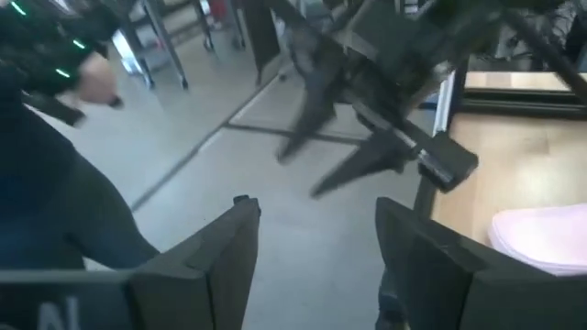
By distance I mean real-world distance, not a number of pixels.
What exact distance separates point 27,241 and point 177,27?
3.277 meters

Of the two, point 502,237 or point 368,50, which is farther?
point 502,237

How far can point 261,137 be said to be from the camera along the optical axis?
2.204 m

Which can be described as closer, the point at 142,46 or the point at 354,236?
the point at 354,236

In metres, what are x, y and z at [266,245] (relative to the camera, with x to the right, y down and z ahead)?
(-0.128, 0.395, 1.452)

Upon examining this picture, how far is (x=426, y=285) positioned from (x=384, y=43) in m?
0.170

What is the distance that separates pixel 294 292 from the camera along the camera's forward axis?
123.2cm

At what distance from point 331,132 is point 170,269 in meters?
2.060

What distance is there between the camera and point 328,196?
1.624 metres

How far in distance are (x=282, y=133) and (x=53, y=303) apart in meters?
2.166

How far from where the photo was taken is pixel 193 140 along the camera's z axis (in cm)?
235.0

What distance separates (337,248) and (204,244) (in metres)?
1.357

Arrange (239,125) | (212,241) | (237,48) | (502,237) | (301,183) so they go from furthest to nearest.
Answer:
(237,48) > (239,125) > (301,183) > (502,237) > (212,241)

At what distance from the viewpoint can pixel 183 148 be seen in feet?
7.528

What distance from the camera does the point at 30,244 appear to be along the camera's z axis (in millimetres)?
634

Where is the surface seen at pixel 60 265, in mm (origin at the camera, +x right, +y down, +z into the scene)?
(-566, 246, 713)

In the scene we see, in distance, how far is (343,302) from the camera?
116.2 centimetres

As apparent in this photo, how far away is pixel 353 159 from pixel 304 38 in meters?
0.119

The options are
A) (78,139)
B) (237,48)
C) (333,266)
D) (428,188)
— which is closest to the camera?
(428,188)

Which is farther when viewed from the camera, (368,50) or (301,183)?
(301,183)

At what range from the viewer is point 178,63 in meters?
3.066

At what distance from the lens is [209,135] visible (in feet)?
7.773

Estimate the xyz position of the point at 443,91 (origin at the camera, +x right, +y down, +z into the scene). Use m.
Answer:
(0.284, -0.138, 0.554)
